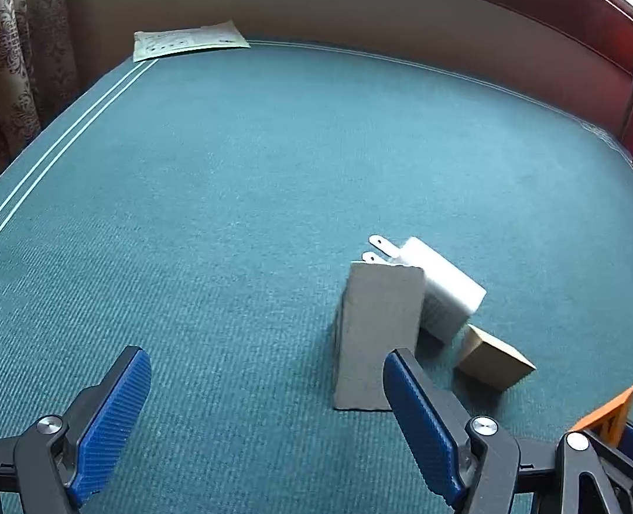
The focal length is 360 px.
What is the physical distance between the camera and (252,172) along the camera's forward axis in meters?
0.223

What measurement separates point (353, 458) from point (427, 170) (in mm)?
204

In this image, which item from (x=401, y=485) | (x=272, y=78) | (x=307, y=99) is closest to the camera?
(x=401, y=485)

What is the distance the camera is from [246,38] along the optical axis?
42.1cm

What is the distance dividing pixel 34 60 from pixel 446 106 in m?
0.647

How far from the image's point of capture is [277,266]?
17.7cm

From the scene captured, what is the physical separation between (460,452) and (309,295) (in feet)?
0.358

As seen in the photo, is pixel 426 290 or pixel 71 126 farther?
pixel 71 126

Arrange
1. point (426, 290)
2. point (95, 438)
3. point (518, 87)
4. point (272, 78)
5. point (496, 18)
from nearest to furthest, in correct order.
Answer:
point (95, 438)
point (426, 290)
point (272, 78)
point (496, 18)
point (518, 87)

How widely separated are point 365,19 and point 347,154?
348mm

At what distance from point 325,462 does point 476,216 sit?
0.182 m

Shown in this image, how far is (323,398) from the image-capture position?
13.7cm

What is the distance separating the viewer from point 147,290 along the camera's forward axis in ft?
0.511

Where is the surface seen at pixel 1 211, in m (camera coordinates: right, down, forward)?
(-0.206, -0.030, 0.169)

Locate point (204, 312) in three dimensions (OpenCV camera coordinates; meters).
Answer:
(-0.050, 0.025, 0.153)

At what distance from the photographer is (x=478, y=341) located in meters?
0.138

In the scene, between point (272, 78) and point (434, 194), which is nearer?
point (434, 194)

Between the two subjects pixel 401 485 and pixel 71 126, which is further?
pixel 71 126

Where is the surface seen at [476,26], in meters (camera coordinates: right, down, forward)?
(0.264, -0.352, 0.439)

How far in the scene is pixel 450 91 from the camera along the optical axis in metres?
0.381

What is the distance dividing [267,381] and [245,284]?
0.049 meters

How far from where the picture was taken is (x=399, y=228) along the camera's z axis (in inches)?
8.17

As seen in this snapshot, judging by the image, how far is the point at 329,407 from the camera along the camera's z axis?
13.5 centimetres
